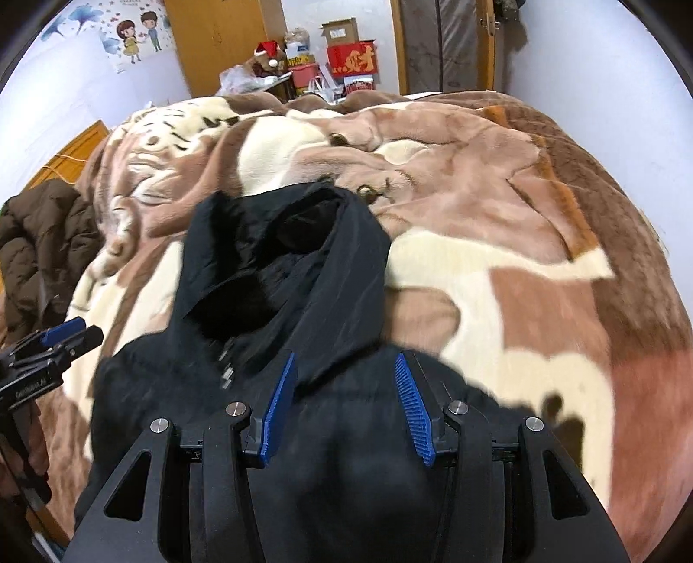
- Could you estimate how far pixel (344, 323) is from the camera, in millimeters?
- Pixel (344, 323) sits about 213 mm away.
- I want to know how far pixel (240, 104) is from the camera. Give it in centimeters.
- 62.5 cm from the camera.
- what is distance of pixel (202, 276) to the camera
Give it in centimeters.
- Close to 27.3 cm.
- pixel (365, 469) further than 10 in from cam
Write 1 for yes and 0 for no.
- 0
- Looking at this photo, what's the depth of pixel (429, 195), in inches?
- I'd say 15.3 in.
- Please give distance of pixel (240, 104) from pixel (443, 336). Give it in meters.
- My estimate is 0.836 m.
